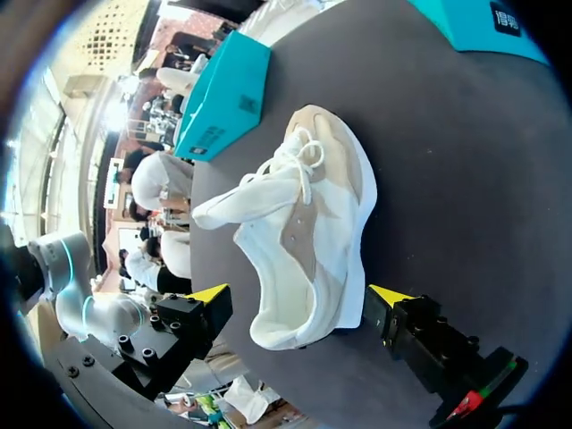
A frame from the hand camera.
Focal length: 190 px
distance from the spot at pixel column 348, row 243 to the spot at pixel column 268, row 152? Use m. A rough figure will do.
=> About 0.26 m apart.
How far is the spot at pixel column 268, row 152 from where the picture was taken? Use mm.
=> Maybe 350 mm.
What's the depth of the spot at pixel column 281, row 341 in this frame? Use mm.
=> Close to 143 mm.
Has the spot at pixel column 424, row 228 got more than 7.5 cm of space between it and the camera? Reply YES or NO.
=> YES
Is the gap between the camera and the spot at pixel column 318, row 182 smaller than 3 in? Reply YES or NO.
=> NO
